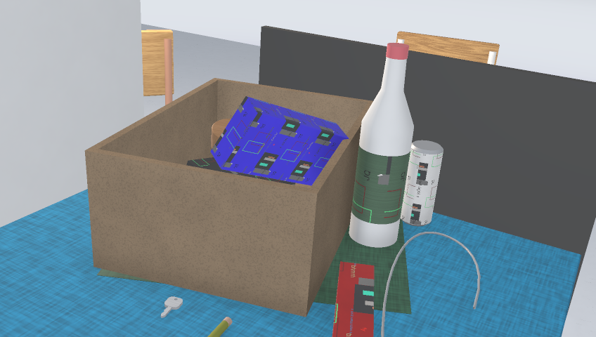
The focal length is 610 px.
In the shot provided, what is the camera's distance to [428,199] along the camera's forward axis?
97.0cm

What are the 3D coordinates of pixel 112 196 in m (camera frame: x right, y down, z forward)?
(-0.236, 0.036, 0.768)

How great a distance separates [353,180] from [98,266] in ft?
1.301

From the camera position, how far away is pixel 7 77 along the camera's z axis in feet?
3.307

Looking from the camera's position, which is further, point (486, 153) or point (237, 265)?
point (486, 153)

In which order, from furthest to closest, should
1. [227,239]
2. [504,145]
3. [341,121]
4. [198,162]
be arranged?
[504,145], [341,121], [198,162], [227,239]

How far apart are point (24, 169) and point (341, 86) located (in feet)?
2.217

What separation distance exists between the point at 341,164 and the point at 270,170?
96mm

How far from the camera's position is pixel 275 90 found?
1.073 meters

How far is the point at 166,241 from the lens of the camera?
2.525 feet

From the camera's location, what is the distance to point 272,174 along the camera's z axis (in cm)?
83.0

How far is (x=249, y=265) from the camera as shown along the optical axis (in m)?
0.746

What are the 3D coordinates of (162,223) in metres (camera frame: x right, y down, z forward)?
(-0.170, 0.069, 0.761)

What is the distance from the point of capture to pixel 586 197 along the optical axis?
46.32 inches

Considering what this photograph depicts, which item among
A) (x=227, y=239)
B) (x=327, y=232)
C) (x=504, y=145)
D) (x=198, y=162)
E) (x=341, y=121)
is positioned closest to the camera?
(x=227, y=239)

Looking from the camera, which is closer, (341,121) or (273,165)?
(273,165)

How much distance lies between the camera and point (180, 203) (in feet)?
2.433

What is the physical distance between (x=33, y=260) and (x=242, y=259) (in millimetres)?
303

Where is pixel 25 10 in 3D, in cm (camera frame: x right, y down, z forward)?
(-45.3, -26.4, 100.7)

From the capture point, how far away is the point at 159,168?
0.732m

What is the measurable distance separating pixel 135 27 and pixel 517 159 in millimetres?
821

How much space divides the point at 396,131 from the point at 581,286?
6.271ft
